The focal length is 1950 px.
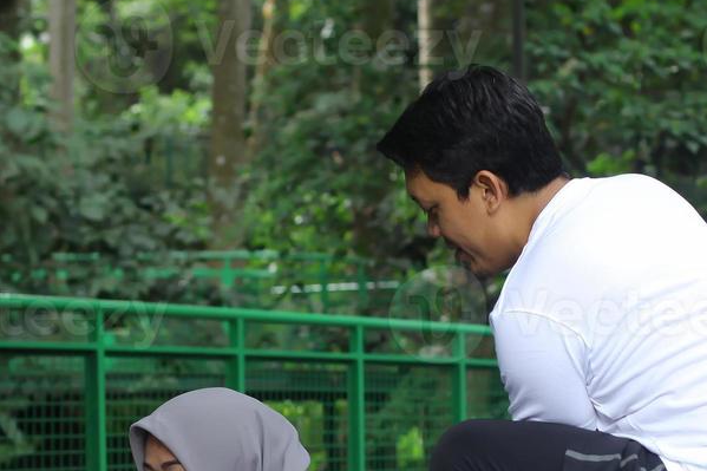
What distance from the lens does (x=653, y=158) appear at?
1989 cm

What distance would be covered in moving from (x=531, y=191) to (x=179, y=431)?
1017mm

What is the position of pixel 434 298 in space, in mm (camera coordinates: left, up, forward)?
(-749, -580, 18137)

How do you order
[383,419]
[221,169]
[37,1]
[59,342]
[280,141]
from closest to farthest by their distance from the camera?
[59,342], [383,419], [280,141], [221,169], [37,1]

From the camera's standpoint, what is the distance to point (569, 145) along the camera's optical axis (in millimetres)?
18807

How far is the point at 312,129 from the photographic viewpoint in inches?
746

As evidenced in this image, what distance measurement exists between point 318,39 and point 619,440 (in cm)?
1510

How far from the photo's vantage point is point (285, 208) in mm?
19570

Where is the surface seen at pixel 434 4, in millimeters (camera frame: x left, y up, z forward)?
(-842, 2415, 20756)

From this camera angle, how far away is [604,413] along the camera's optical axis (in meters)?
4.58

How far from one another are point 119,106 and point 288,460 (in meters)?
37.1

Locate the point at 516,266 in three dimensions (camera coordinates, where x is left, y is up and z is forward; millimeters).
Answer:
(-380, -73, 4616)

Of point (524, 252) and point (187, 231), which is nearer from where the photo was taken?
point (524, 252)

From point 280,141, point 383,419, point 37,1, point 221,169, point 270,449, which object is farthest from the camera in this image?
point 37,1

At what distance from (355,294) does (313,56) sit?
8.55 feet

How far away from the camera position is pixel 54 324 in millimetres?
10252

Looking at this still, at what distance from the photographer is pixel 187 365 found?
11.2 m

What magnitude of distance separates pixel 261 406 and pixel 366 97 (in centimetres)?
1446

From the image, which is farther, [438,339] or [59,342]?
[438,339]

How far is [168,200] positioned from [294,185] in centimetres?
480

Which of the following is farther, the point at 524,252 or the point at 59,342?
the point at 59,342

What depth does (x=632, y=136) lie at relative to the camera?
1905 cm

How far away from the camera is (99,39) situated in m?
38.9
